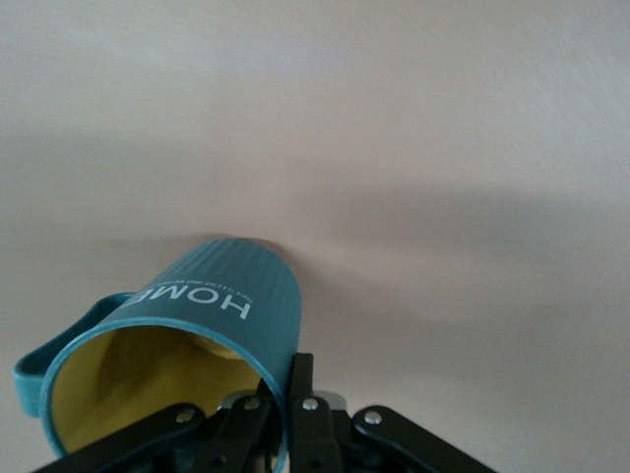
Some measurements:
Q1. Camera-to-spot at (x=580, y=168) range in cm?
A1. about 20.0 cm

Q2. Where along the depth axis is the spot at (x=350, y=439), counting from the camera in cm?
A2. about 10.8 cm

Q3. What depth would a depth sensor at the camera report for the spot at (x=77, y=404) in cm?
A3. about 13.2 cm

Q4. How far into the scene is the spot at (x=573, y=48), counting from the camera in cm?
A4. about 18.3 cm

